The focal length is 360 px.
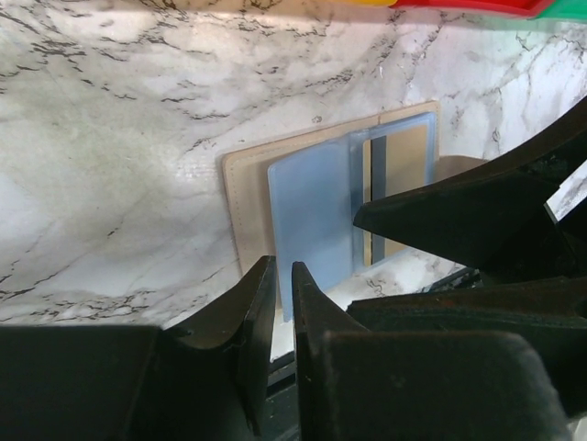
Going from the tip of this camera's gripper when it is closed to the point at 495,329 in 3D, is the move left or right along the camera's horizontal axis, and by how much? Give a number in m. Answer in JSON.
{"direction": "right", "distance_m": 0.072}

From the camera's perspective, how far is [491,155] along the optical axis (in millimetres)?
301

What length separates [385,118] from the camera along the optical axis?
21.8cm

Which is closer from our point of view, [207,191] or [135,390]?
[135,390]

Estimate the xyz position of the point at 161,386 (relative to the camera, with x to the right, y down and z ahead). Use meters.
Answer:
(-0.016, 0.019, 0.043)

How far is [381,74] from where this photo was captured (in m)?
0.206

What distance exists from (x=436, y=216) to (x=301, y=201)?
0.233ft

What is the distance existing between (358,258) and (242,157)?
109mm

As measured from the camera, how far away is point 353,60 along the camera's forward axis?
19.2cm

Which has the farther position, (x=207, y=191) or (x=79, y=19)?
(x=207, y=191)

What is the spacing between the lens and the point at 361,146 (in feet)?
0.685

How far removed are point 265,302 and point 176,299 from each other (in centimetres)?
7.9

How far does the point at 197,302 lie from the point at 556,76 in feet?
1.176

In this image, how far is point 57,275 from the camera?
0.477 ft

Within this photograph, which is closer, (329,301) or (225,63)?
(329,301)

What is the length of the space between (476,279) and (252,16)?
1.081 feet

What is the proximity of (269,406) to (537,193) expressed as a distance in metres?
0.211

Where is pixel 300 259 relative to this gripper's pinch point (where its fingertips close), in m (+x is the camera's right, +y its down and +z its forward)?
(0.009, 0.002, 0.063)

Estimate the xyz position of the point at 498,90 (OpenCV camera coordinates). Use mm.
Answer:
(157, -104, 276)

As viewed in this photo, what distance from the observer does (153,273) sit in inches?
6.63

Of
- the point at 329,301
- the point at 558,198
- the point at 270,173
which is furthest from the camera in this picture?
the point at 558,198

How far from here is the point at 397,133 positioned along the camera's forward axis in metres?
0.221

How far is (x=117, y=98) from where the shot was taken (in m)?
0.137

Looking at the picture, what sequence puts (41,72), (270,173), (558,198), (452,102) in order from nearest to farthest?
(41,72) < (270,173) < (452,102) < (558,198)

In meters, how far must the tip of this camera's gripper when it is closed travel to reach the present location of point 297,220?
0.057

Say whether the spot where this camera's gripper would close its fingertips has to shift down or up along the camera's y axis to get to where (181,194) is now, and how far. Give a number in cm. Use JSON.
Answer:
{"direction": "up", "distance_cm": 3.3}

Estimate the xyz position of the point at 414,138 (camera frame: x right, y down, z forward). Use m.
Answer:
(0.076, -0.056, 0.232)
